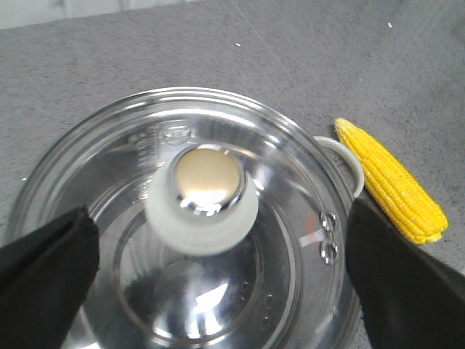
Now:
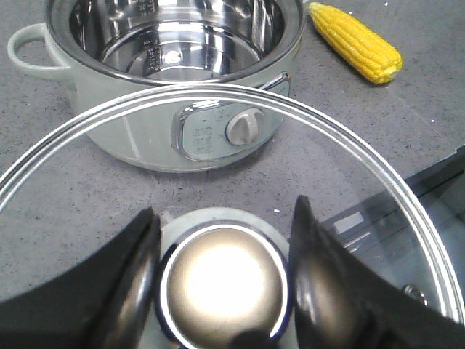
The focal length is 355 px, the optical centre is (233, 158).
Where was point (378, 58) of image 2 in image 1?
[422, 223]
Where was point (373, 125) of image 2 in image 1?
hidden
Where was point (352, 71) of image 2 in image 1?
[386, 222]
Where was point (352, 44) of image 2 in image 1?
[389, 195]
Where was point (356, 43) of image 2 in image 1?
[395, 195]
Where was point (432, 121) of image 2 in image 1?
out of view
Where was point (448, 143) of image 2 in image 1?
out of view
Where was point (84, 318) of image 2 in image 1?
on the gripper
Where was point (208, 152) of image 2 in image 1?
out of view
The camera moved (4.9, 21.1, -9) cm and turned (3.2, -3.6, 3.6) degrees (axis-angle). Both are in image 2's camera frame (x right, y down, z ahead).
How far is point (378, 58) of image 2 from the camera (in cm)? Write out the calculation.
In image 1: (422, 223)
Lens distortion: small
Corrected for the turn = (422, 223) rotated by (-3.2, 3.6, -3.6) degrees = (459, 233)
Shift in y = 233 - 58 = 175 px
Pixels from centre = 233 - 158 = 75 px
Depth = (focal length * move down - pixels from centre * move ahead) / shift = (355 * 21.1 - 75 * (-9)) / 175 = (7490.5 - (-675)) / 175 = 8165.5 / 175 = 46.7 cm
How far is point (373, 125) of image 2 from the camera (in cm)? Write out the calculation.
In image 1: hidden, so can't triangulate
Depth ≈ 44.3 cm
